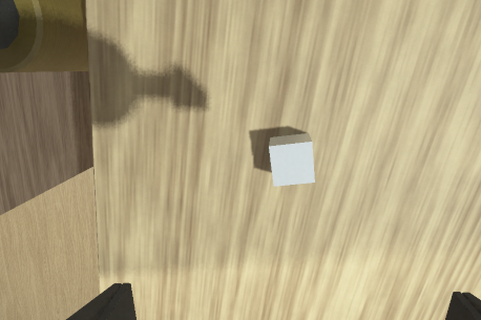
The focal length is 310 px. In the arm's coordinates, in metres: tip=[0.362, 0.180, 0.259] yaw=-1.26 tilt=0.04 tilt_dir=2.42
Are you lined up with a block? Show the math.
Block: pixel (292, 160)
Spot straight below the gripper: (284, 155)
Error right in the picture ≈ 0.006 m
Error up in the picture ≈ -0.003 m
Picture right, in the arm's axes = (cos(yaw), sin(yaw)) = (cos(-1.26), sin(-1.26)) = (0.306, -0.952)
Picture up, in the arm's axes = (-sin(yaw), cos(yaw)) = (0.952, 0.306)
Move = error right × picture right + error up × picture up = 0.006 × (0.306, -0.952) + (-0.003) × (0.952, 0.306) = (-0.001, -0.007) m
New position = tip + move = (0.362, 0.180) + (-0.001, -0.007) = (0.361, 0.173) m
Distance to move = √((-0.001)² + (-0.007)²) = 0.007 m
Lined up (within 0.02 m)? 0.007 < 0.02, so yes
